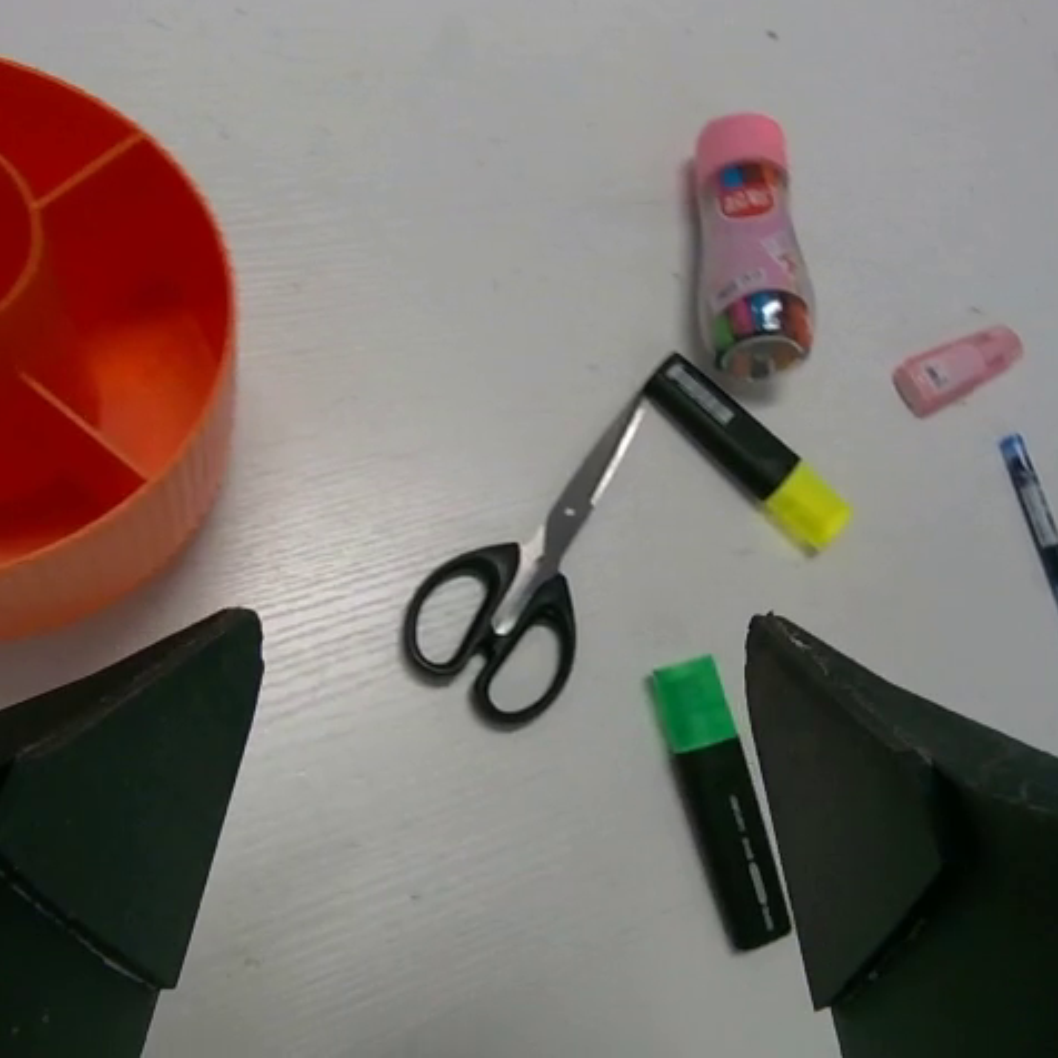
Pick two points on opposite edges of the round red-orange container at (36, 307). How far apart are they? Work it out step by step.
Physical size ≈ 15.6 cm
Opposite edges: (35, 72), (35, 632)
Apparent size = 632 - 72 = 560 px
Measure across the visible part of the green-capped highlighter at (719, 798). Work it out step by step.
Physical size ≈ 10.3 cm
Opposite edges: (679, 665), (764, 943)
Apparent size = sqrt((764 - 679)^2 + (943 - 665)^2) = 291 px
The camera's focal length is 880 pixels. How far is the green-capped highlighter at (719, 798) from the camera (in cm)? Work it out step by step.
Distance = focal length * physical size / apparent size = 880 * 10.3 / 291 = 31.1 cm
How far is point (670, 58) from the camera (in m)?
0.448
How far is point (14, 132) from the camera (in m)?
0.249
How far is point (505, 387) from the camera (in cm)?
35.8
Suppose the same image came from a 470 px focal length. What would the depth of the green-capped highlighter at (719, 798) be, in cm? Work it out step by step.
Distance = focal length * physical size / apparent size = 470 * 10.3 / 291 = 16.6 cm
